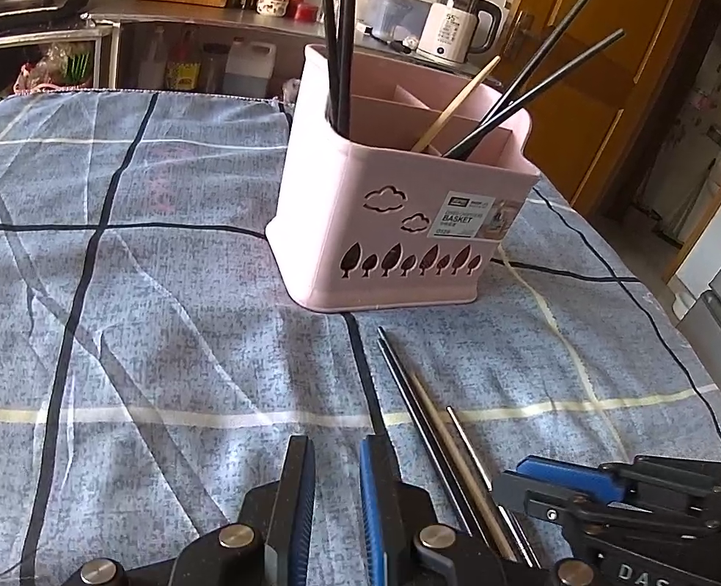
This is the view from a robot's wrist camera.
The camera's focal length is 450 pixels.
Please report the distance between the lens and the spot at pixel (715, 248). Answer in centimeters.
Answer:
216 cm.
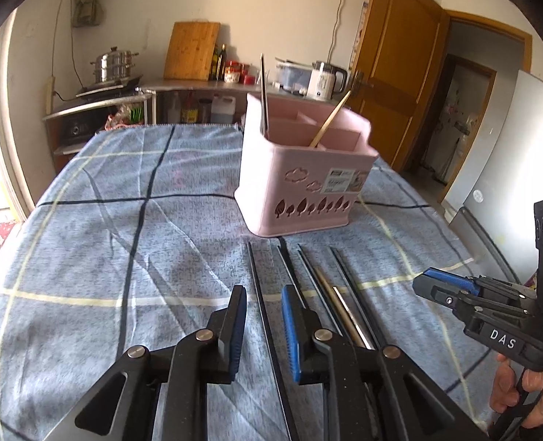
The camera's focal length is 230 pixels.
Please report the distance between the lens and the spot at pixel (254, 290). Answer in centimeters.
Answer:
20 cm.
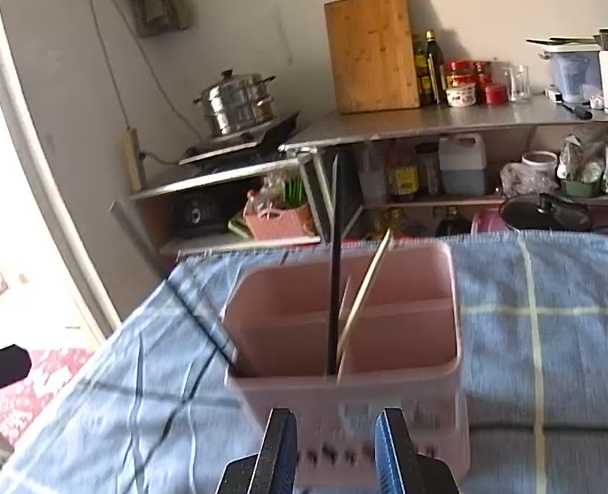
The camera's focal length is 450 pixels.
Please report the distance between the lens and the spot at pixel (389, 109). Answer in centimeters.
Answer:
153 cm.
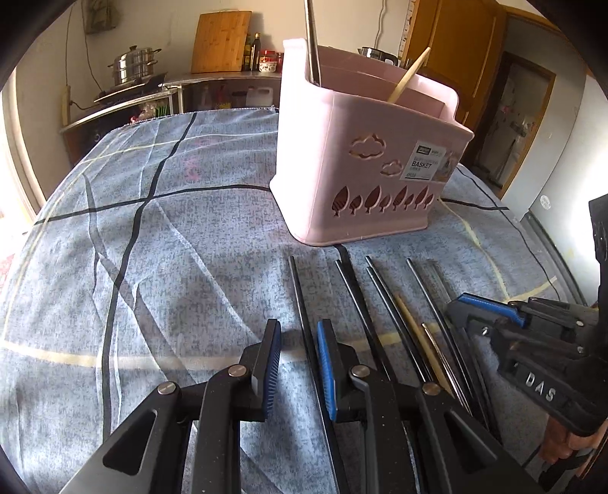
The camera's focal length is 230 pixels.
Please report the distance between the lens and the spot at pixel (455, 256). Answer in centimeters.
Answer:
19 cm.
